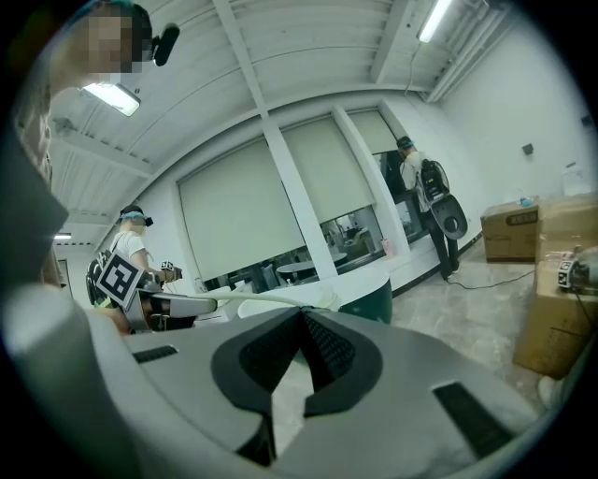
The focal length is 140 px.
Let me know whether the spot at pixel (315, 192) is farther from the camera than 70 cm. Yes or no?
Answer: yes
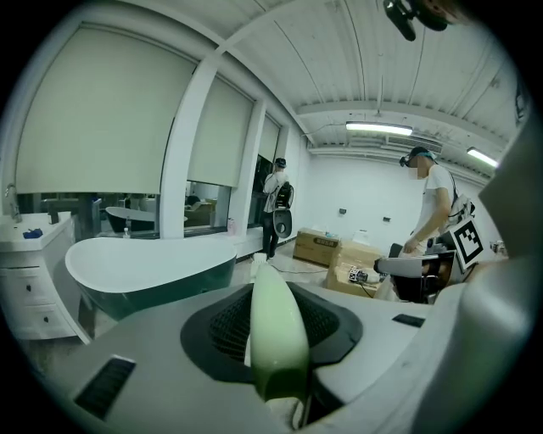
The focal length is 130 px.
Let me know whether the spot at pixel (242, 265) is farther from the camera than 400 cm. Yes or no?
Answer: no
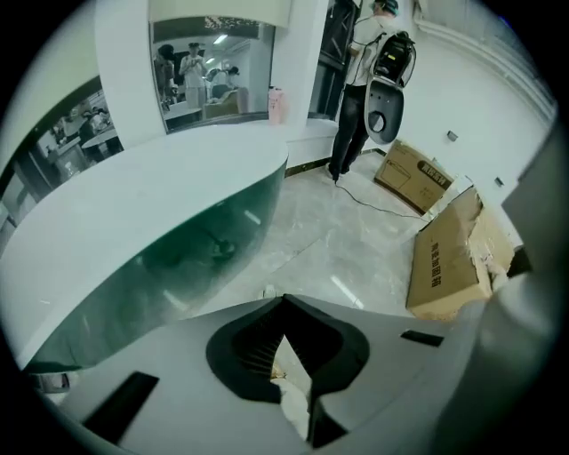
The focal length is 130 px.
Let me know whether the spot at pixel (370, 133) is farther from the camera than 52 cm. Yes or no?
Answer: yes
